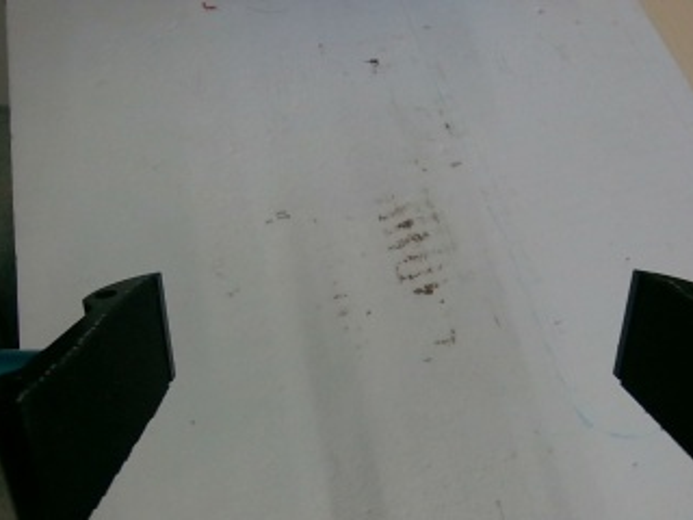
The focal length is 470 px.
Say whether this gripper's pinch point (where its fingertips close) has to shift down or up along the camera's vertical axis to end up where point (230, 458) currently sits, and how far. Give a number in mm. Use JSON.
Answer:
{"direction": "down", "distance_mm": 98}

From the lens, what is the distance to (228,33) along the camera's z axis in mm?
347

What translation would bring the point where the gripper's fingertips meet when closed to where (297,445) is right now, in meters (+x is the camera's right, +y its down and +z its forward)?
(-0.034, 0.093, 0.144)

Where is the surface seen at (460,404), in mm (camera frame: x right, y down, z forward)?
(66, 83, 271)

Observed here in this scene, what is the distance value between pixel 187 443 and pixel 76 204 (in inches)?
6.41

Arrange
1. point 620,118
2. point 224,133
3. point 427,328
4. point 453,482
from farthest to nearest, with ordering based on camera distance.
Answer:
point 620,118
point 224,133
point 427,328
point 453,482

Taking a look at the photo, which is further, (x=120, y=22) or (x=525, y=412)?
(x=120, y=22)

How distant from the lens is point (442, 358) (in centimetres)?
27.9

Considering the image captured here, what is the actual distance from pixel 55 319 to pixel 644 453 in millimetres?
349

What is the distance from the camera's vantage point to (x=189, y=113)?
32.1 centimetres

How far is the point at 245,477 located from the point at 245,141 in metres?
0.208

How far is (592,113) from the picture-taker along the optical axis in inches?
13.86

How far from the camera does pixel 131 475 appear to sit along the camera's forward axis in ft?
0.800

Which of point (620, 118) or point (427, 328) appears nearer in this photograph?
point (427, 328)

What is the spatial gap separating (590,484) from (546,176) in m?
0.196

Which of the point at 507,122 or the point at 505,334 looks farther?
the point at 507,122

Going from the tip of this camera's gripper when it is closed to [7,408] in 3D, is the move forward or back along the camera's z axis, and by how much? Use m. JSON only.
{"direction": "back", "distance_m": 0.056}

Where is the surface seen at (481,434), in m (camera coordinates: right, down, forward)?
(0.077, 0.099, 0.267)

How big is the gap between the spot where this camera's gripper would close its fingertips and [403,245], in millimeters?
192

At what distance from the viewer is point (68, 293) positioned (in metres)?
0.273

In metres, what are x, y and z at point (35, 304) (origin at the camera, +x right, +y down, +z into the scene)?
(-0.181, 0.026, 0.269)

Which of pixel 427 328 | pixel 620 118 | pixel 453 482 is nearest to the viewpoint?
pixel 453 482

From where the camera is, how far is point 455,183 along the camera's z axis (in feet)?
1.053

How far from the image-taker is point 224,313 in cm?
27.7

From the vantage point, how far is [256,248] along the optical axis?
0.959ft

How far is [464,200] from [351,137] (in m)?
0.088

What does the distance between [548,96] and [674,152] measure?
100 mm
